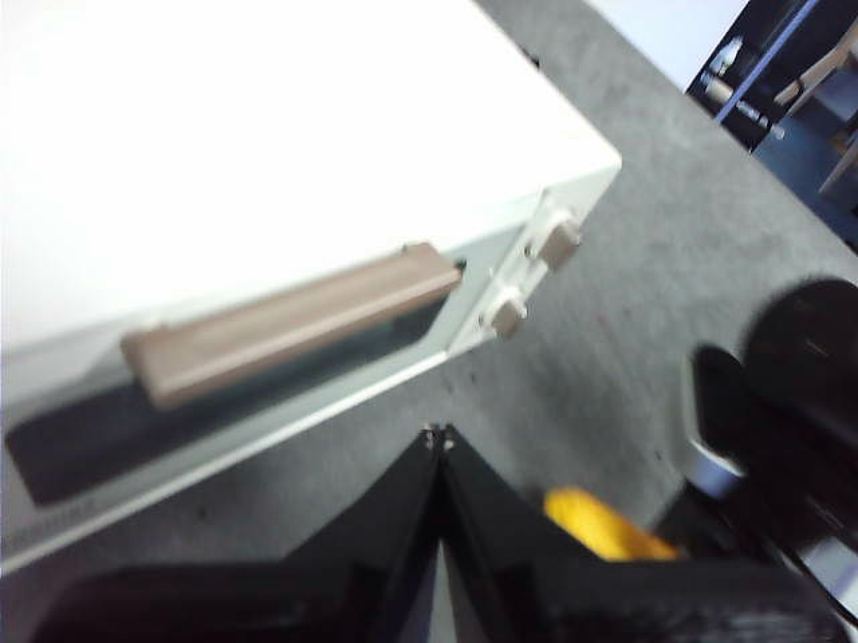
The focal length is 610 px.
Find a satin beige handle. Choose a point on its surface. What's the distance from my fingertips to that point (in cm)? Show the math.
Where the fingertips would meet: at (444, 468), depth ≈ 12.3 cm
Satin beige handle: at (290, 322), depth ≈ 22.4 cm
Ahead = object depth − fingertip depth = 22.4 − 12.3 = 10.1 cm
Right of the fingertips ≈ -5.6 cm
Down from the fingertips ≈ -3.0 cm
Distance = √(ahead² + right² + down²) = √(10.1² + (-5.6)² + (-3.0)²) = 11.9 cm
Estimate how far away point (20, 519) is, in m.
0.269
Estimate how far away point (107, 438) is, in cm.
25.7
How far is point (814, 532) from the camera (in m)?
0.241
